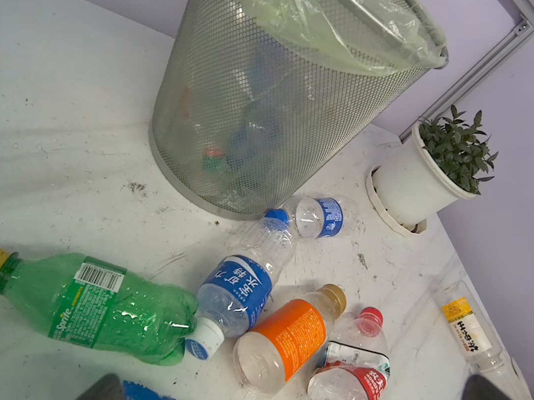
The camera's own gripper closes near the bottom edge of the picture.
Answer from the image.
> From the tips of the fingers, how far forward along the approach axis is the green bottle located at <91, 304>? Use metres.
0.129 m
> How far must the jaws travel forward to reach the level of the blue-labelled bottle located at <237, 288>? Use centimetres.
19.1 cm
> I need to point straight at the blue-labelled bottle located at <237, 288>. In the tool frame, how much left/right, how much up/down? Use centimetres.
5.3 cm to the left, 12.2 cm down
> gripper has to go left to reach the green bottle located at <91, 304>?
yes
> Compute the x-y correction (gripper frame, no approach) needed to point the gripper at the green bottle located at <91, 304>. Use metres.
0.147 m to the left, 0.084 m down
